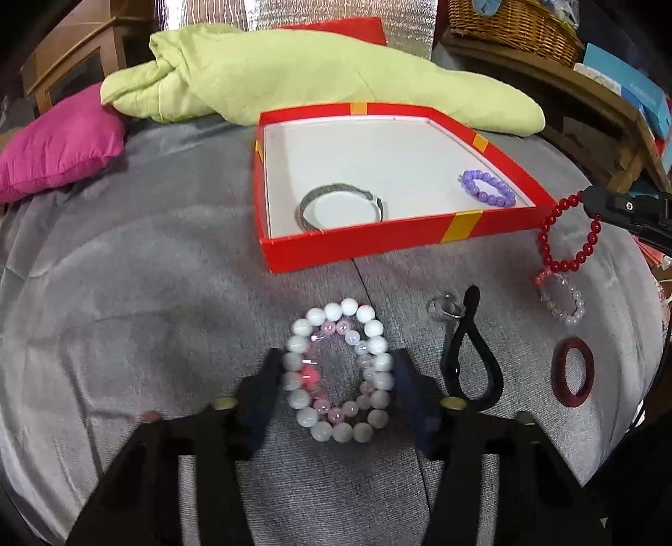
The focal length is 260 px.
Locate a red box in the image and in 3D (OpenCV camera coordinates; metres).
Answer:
(370, 242), at (0.021, -0.029, 0.156)

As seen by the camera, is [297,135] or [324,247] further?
[297,135]

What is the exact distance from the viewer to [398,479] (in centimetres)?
9.4

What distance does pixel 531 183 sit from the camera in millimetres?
193

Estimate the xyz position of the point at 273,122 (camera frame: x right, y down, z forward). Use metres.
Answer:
(-0.085, -0.229, 0.293)

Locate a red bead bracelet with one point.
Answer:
(567,235)

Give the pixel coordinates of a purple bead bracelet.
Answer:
(489, 187)

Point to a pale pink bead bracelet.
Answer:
(563, 298)

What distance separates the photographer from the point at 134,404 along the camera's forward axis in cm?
10.4

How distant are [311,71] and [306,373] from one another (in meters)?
0.392

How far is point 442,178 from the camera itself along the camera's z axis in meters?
0.218

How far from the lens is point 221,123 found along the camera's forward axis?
32.4cm

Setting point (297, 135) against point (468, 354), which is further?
point (297, 135)

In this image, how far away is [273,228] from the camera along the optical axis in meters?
0.179

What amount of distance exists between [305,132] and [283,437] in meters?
0.323

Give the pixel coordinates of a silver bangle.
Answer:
(340,207)

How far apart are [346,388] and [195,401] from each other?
7.8 centimetres

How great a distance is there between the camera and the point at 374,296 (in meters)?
0.148

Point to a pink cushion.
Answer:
(58, 147)

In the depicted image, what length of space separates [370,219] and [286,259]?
71mm

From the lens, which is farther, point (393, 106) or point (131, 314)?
point (393, 106)

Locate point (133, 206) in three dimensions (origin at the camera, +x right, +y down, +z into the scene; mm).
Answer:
(-229, -93, 215)

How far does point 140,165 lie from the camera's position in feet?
1.011
